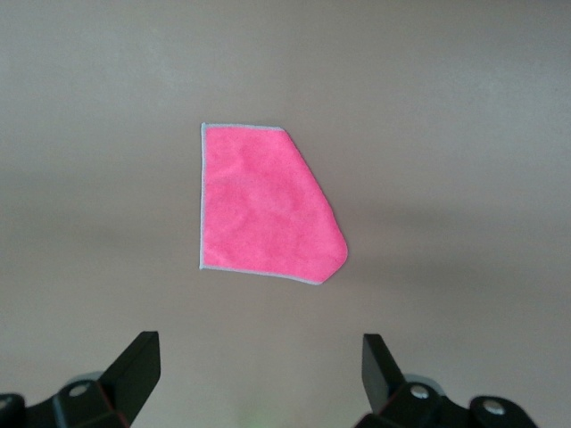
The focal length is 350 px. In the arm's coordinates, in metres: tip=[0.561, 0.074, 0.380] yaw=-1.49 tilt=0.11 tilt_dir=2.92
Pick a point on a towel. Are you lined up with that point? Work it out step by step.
Towel: pixel (268, 223)
Spot straight below the gripper: (286, 199)
Error right in the image ≈ -0.027 m
Error up in the image ≈ -0.038 m
Image right, in the arm's axes = (cos(yaw), sin(yaw)) = (cos(-1.49), sin(-1.49)) = (0.081, -0.997)
Image up, in the arm's axes = (-sin(yaw), cos(yaw)) = (0.997, 0.081)
Move = error right × image right + error up × image up = -0.027 × (0.081, -0.997) + (-0.038) × (0.997, 0.081) = (-0.040, 0.024) m
New position = tip + move = (0.561, 0.074) + (-0.040, 0.024) = (0.521, 0.098) m
Length of the move = √((-0.040)² + 0.024²) = 0.047 m
Lined up (within 0.02 m)? 0.047 ≥ 0.02, so no
